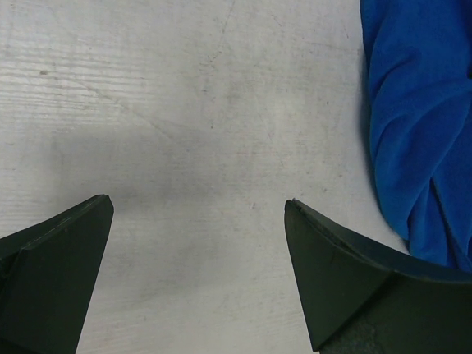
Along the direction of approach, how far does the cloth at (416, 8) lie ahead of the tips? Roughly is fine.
Still 8 inches.
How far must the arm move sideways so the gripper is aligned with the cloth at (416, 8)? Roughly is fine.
7 inches to the right, roughly.
